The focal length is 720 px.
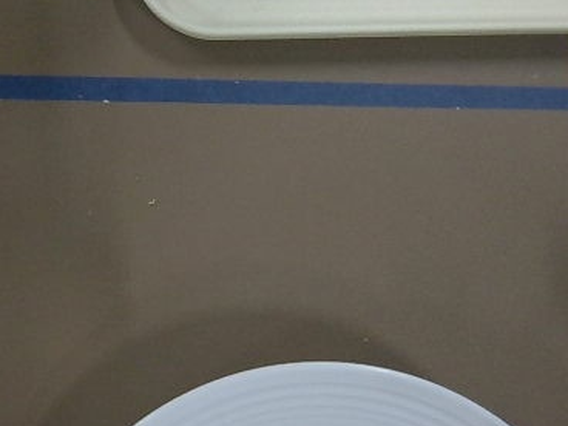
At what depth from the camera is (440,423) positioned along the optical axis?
0.27 m

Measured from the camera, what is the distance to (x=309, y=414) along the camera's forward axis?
0.26 meters

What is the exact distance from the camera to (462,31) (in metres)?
0.31

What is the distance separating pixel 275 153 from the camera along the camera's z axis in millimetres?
302

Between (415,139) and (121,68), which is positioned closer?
(121,68)

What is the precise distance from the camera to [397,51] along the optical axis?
0.32 metres

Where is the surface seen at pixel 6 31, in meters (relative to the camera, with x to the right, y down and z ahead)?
(-0.113, -0.074, 0.287)

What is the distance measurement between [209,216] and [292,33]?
8.1 cm

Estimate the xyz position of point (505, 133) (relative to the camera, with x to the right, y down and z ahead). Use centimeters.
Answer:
(9.4, -3.4, 32.1)

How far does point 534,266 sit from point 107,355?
185 mm

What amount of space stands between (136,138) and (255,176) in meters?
0.05

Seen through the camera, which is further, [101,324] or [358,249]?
[358,249]

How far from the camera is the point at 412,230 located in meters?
0.31

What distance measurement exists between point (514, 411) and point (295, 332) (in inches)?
3.91

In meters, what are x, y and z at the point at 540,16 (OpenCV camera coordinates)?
(0.109, -0.084, 0.325)

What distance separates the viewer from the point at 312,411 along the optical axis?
259 mm

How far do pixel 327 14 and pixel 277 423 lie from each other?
0.17m

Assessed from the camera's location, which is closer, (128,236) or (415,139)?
(128,236)

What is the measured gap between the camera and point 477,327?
311 millimetres

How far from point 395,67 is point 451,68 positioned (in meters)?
0.02

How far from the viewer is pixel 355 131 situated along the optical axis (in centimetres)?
30.9
